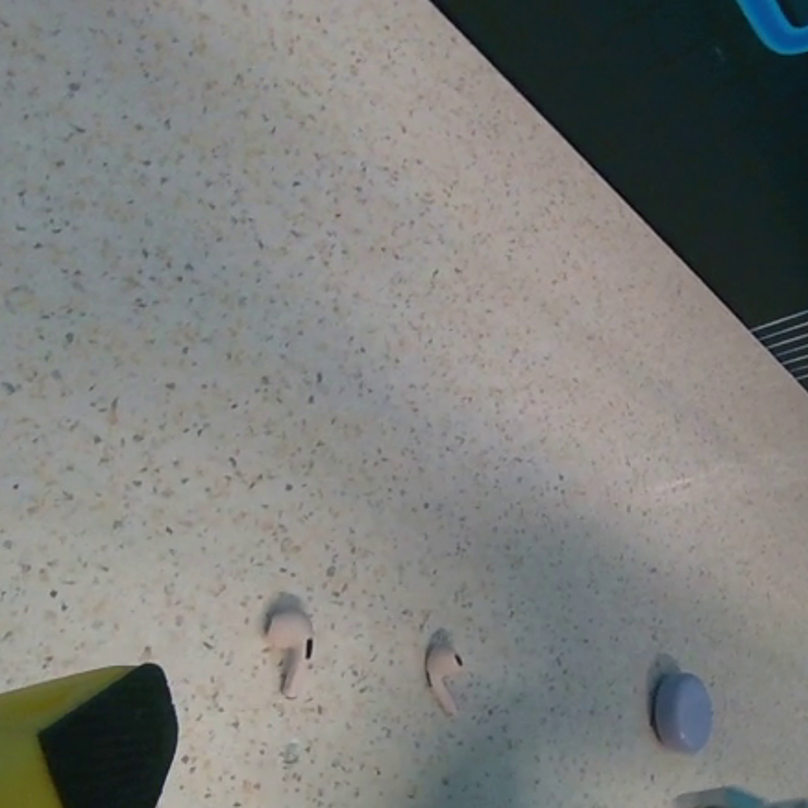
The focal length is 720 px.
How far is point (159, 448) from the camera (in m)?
0.258
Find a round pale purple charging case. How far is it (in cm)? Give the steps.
Pixel: (681, 709)
Opposite edges: (681, 672), (681, 751)
Size in the image = 751 - 672 = 79 px
True size ≈ 4.7 cm
Depth = focal length * true size / size in the image = 720 * 4.7 / 79 = 42.8 cm
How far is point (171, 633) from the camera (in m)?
0.247
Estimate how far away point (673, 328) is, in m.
0.586
